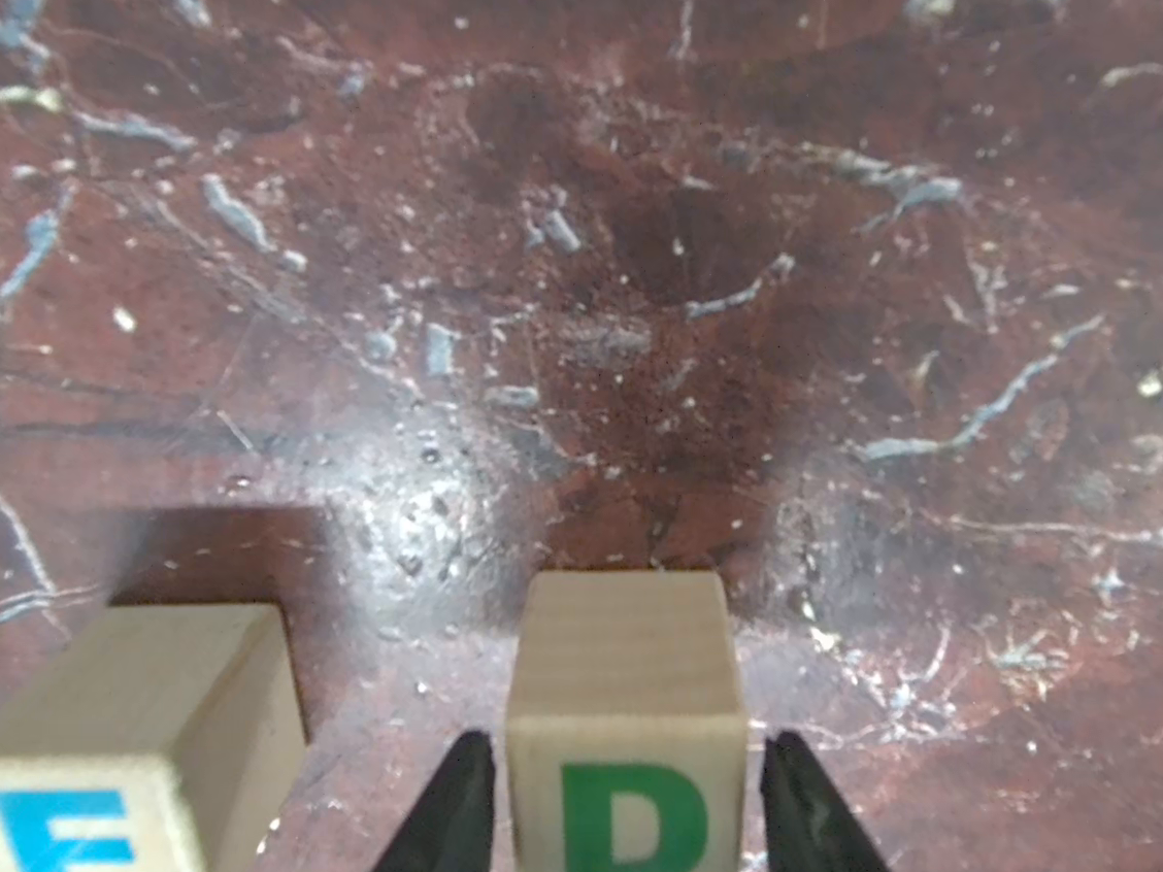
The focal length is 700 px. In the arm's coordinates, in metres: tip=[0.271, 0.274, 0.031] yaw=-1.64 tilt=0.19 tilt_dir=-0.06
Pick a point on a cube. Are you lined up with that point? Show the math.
Cube: at (624, 719)
Where the gripper would land: (630, 767)
Error right in the image ≈ -0.001 m
Error up in the image ≈ 0.014 m
Image right, in the arm's axes = (cos(yaw), sin(yaw)) = (cos(-1.64), sin(-1.64)) = (-0.069, -0.998)
Image up, in the arm's axes = (-sin(yaw), cos(yaw)) = (0.998, -0.069)
Move = error right × image right + error up × image up = -0.001 × (-0.069, -0.998) + 0.014 × (0.998, -0.069) = (0.014, 0.000) m
Goal = tip + move = (0.271, 0.274) + (0.014, 0.000) = (0.285, 0.274) m
Length of the move = √(0.014² + 0.000²) = 0.014 m
Lined up (within 0.02 m)? 0.014 < 0.02, so yes
